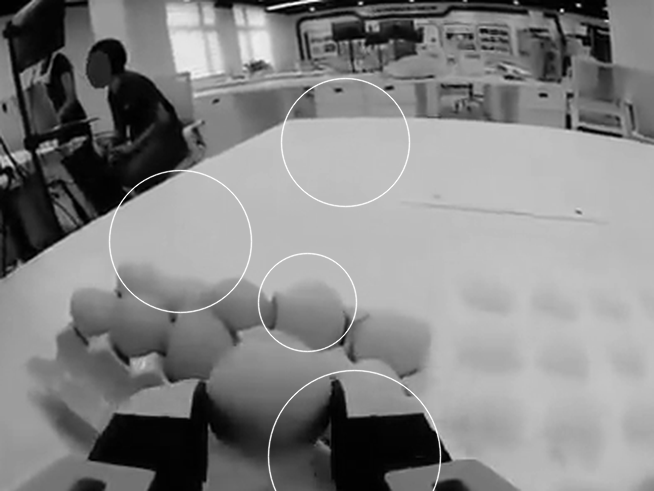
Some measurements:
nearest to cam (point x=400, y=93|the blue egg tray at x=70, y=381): blue egg tray at x=70, y=381
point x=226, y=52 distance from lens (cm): 526
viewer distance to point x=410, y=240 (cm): 36
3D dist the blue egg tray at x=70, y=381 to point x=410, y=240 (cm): 33
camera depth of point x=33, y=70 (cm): 103
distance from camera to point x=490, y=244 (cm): 34
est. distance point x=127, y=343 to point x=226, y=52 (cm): 631
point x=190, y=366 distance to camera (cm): 17
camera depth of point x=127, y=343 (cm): 19
